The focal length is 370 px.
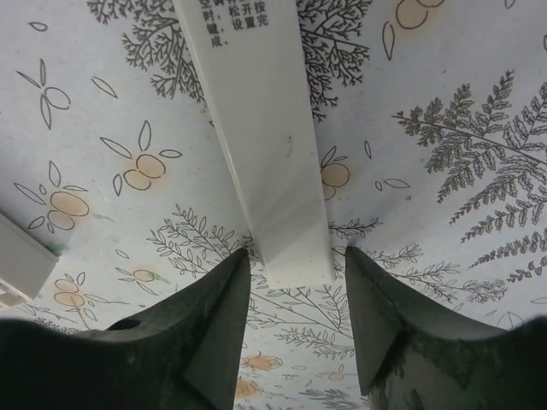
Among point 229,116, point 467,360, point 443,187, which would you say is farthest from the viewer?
point 443,187

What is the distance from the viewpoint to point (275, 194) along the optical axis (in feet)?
0.398

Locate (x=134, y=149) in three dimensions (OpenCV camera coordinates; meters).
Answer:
(-0.044, -0.017, 0.120)

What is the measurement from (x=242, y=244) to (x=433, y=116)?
0.083 meters

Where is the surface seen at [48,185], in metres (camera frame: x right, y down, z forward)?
(-0.077, -0.007, 0.131)

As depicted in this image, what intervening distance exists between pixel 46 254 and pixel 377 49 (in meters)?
0.141

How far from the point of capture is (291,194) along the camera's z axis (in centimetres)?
12.1

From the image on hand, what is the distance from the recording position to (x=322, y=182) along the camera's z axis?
12.6 centimetres

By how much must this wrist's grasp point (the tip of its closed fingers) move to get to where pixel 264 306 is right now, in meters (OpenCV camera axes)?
(-0.014, 0.028, 0.025)

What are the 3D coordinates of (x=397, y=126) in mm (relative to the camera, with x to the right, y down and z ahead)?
(38, -24, 111)

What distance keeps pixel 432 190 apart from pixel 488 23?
0.054 metres

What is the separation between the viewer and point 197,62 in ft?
0.312

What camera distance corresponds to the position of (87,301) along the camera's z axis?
0.574 feet

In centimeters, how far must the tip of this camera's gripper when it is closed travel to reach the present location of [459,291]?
7.9

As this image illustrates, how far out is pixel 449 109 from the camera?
107 millimetres

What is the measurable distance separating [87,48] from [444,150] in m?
0.108

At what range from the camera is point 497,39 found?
0.093 meters

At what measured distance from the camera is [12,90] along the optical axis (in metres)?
0.109

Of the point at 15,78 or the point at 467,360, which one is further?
the point at 15,78

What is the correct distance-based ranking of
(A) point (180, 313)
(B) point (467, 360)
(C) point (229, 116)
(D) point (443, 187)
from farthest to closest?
(D) point (443, 187) → (C) point (229, 116) → (A) point (180, 313) → (B) point (467, 360)

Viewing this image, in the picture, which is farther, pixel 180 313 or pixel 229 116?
pixel 229 116

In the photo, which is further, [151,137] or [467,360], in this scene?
[151,137]

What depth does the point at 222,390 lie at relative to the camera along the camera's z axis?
3.75 inches

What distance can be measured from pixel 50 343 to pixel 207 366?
1.89 inches

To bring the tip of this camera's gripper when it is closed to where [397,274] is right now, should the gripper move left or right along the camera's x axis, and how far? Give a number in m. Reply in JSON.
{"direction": "right", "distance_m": 0.044}

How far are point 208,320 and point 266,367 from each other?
0.487 ft

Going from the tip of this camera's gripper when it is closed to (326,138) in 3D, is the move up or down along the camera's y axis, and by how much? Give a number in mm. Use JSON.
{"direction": "up", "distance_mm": 41}
